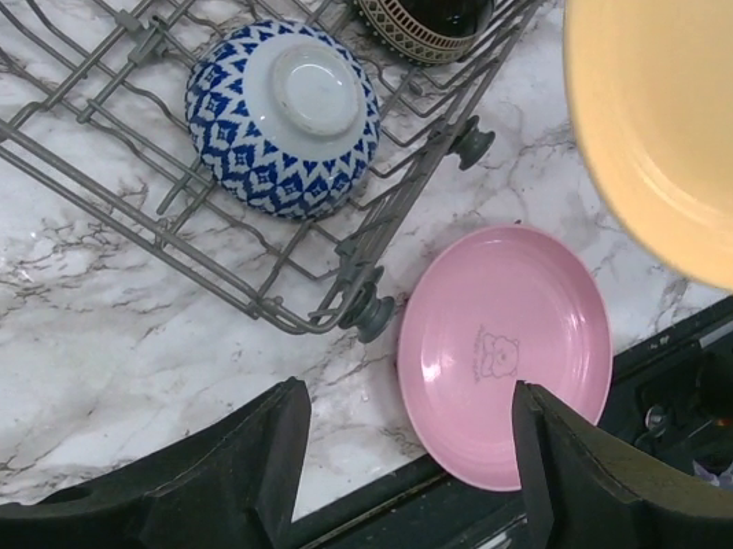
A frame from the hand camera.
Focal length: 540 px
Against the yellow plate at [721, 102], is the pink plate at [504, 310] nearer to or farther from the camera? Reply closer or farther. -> Farther.
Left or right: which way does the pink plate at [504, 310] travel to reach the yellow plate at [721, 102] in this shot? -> Right.
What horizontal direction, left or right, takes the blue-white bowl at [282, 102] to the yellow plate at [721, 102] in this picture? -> Right.
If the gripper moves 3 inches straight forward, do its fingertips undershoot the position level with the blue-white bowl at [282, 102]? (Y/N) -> Y.
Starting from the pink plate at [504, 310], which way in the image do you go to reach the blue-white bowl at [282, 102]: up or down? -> Up.
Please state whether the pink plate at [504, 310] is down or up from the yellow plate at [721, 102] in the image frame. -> Down.
